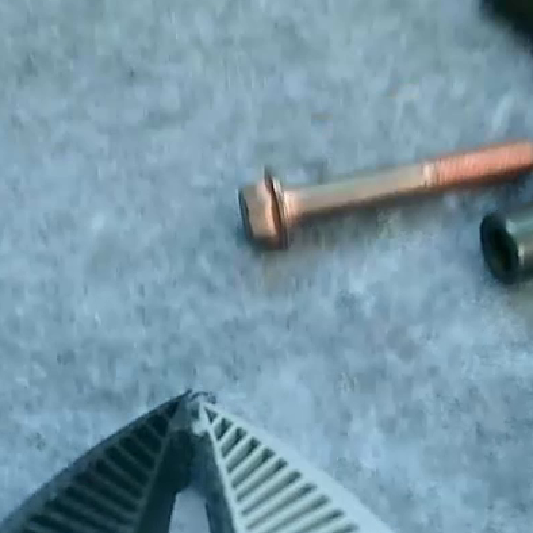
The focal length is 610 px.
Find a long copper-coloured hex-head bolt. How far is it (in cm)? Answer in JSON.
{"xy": [271, 207], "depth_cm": 14.6}
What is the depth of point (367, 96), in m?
0.17
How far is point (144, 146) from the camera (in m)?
0.17
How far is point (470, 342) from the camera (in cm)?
14.8
